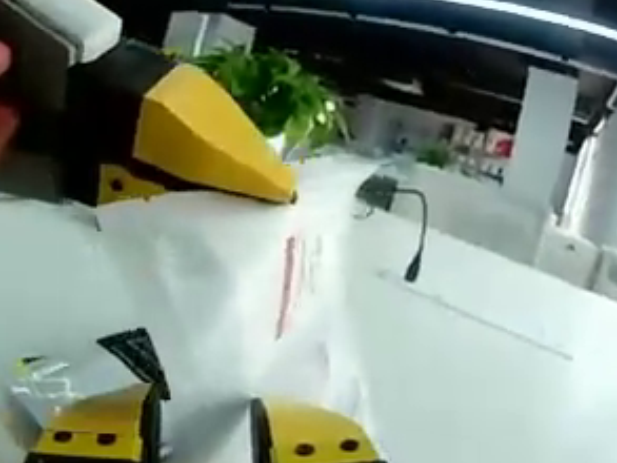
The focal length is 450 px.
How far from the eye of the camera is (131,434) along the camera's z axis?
81 mm

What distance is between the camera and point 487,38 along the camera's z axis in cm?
434.4

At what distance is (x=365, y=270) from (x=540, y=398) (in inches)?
11.91

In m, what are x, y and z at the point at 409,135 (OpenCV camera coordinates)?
(1.197, -1.075, 5.030)

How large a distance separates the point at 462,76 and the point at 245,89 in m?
4.590

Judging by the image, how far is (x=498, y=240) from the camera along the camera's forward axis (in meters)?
1.142

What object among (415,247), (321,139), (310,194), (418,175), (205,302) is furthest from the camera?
(418,175)

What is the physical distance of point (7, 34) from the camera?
0.302 ft

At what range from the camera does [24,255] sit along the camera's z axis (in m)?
0.312

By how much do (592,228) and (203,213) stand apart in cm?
515.0

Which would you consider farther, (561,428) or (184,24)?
(184,24)

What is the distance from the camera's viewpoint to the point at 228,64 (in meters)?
0.921

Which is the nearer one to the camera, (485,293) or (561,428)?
(561,428)

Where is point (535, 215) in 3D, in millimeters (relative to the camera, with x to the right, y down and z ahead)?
(632, -25, 1121)

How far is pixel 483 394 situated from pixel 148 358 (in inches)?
10.49

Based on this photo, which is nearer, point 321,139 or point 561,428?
point 561,428

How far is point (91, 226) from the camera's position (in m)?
0.428

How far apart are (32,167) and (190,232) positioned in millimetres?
60

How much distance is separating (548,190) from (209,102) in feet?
17.586

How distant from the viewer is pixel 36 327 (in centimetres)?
23.5

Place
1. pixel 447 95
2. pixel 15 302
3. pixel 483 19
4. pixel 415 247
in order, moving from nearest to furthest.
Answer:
pixel 15 302 → pixel 415 247 → pixel 483 19 → pixel 447 95

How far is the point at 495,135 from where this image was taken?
483.3cm

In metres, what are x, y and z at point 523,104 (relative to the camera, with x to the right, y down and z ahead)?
(2.557, -1.368, 4.630)
